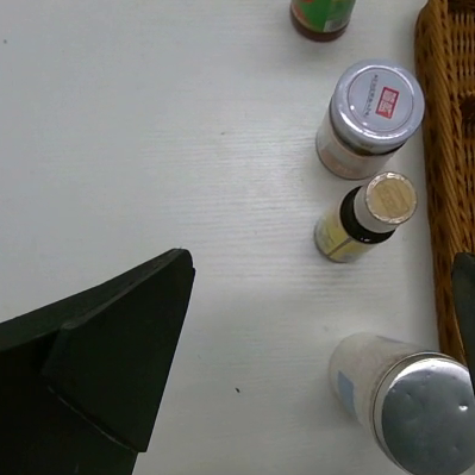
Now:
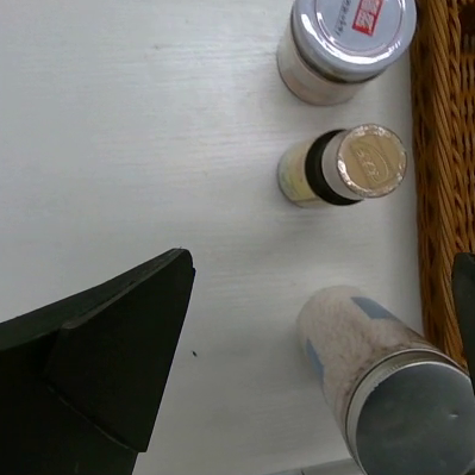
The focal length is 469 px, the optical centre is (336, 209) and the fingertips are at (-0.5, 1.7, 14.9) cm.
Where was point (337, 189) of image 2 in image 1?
[366, 224]
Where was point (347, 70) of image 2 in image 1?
[372, 143]
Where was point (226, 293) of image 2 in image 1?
[268, 336]
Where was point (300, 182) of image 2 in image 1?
[336, 228]
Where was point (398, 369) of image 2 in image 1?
[411, 367]
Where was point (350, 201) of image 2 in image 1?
[377, 236]
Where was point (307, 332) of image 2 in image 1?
[338, 367]
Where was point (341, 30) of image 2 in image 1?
[367, 114]
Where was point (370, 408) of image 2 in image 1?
[391, 399]
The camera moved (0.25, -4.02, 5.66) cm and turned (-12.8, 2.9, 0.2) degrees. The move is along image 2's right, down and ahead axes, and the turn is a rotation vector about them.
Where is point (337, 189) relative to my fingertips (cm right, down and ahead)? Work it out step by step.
Same point in image 1: (366, 224)
Lens distortion: small
Corrected for the turn = (366, 224) rotated by (12.8, -2.9, -0.2) degrees = (342, 118)
Shift in y = 118 - 189 = -71 px
Pixels from centre = 118 - 209 = -91 px
Depth = (focal length * move down - pixels from centre * move ahead) / shift = (469 * (-4.02) - (-91) * 5.66) / (-71) = (-1885.38 - (-515.06)) / (-71) = -1370.32 / (-71) = 19.3 cm
Right of the camera = (x - centre x) * depth / focal length = (337 - 336) * 19.3 / 469 = 0.0 cm
Down from the camera = (y - centre y) * depth / focal length = (189 - 209) * 19.3 / 469 = -0.8 cm
From the fingertips = (right, down, depth) - fingertips = (0.0, -0.8, 19.3) - (-0.5, 1.7, 14.9) = (0.5, -2.5, 4.4) cm
Is that point where the fingertips would close? no
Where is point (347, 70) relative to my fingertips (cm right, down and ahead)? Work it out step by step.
Same point in image 1: (372, 143)
Lens distortion: small
Corrected for the turn = (372, 143) rotated by (12.8, -2.9, -0.2) degrees = (349, 31)
Shift in y = 31 - 70 = -39 px
Pixels from centre = 31 - 209 = -178 px
Depth = (focal length * move down - pixels from centre * move ahead) / shift = (469 * (-4.02) - (-178) * 5.66) / (-39) = (-1885.38 - (-1007.48)) / (-39) = -877.9 / (-39) = 22.5 cm
Right of the camera = (x - centre x) * depth / focal length = (347 - 336) * 22.5 / 469 = 0.5 cm
Down from the camera = (y - centre y) * depth / focal length = (70 - 209) * 22.5 / 469 = -6.7 cm
From the fingertips = (right, down, depth) - fingertips = (0.5, -6.7, 22.5) - (-0.5, 1.7, 14.9) = (1.0, -8.4, 7.6) cm
Is that point where the fingertips would close? no
